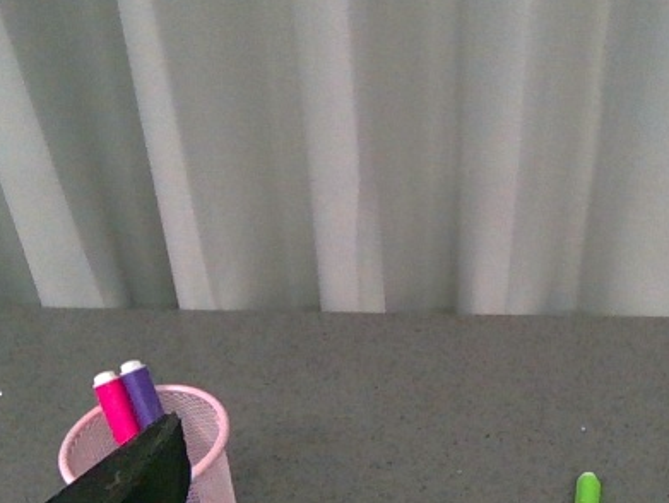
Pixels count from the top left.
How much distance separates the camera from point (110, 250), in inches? roughly 27.7 in
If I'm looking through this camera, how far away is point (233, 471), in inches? roughly 19.1 in
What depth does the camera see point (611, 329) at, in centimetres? roughly 60.5 cm
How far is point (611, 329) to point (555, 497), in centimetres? roughly 22.2 cm
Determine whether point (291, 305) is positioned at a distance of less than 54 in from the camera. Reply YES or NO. YES
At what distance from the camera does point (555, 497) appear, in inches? roughly 17.1 in
